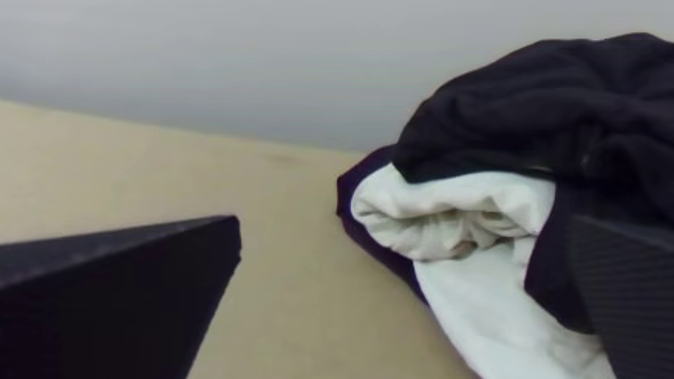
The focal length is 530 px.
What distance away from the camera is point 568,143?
24.2 cm

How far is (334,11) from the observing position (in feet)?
1.874

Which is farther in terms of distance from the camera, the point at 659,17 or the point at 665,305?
the point at 659,17

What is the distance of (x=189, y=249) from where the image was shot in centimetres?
9.0

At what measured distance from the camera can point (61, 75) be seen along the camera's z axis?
0.587 m

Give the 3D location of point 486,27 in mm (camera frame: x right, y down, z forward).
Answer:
(173, -188, 583)

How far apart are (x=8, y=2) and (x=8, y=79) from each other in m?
0.098

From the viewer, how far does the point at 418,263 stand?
0.334 meters

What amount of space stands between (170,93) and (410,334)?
16.70 inches

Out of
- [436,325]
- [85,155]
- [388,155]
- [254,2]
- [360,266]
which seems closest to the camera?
[436,325]

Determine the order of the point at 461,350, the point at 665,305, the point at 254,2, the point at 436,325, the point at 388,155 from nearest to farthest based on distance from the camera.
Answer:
the point at 665,305 → the point at 461,350 → the point at 436,325 → the point at 388,155 → the point at 254,2

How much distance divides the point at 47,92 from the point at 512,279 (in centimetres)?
58.4

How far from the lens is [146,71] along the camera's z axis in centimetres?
59.1

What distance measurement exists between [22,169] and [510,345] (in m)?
0.419

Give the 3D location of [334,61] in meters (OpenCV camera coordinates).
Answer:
(-0.004, -0.146, 0.595)

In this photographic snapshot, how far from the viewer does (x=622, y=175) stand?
0.701 ft

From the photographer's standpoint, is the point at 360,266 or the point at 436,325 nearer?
the point at 436,325

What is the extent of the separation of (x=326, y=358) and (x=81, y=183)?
27.2cm

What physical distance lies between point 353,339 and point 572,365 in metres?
0.127

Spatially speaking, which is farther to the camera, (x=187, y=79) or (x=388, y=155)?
(x=187, y=79)

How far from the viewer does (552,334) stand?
244mm

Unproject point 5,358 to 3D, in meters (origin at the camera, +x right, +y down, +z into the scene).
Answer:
(-0.038, 0.021, 0.051)

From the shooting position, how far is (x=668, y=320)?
0.067m
